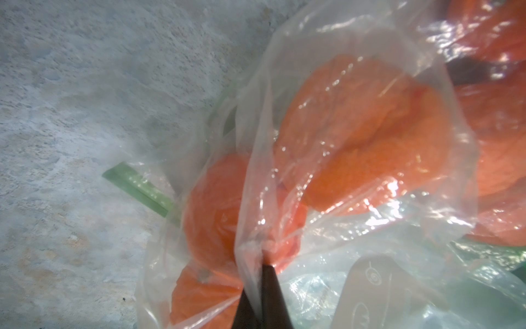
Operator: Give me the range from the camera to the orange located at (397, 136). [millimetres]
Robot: 63 millimetres.
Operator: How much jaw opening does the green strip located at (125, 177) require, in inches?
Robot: 0.7 inches.
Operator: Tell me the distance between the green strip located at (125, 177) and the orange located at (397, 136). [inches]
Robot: 6.4 inches.
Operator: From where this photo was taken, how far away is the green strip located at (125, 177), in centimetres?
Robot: 13.3 centimetres.
